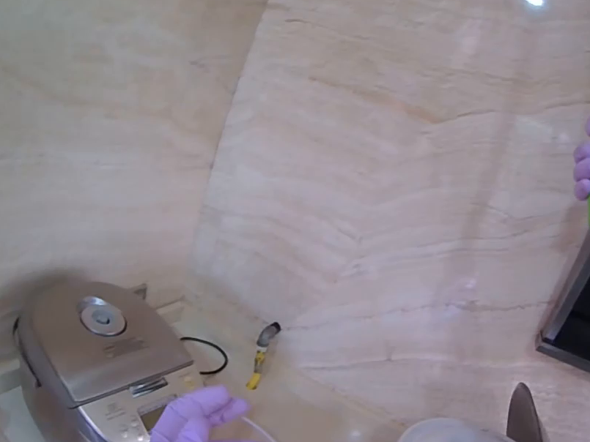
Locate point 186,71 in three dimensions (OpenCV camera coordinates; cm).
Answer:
(-24.1, -31.2, 90.9)

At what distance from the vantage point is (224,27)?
950 mm

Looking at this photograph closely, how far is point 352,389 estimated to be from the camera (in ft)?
3.258

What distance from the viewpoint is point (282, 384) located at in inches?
40.58

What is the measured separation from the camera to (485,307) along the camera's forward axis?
2.719 feet

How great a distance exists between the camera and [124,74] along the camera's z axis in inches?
30.72

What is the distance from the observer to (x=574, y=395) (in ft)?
2.429

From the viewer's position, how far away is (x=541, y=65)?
740 millimetres

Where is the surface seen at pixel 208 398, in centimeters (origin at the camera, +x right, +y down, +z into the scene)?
(-6.0, 11.3, 27.4)

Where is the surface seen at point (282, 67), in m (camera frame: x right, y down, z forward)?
(-0.039, -0.348, 0.994)

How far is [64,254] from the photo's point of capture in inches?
31.74

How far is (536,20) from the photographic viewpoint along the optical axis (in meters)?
0.743
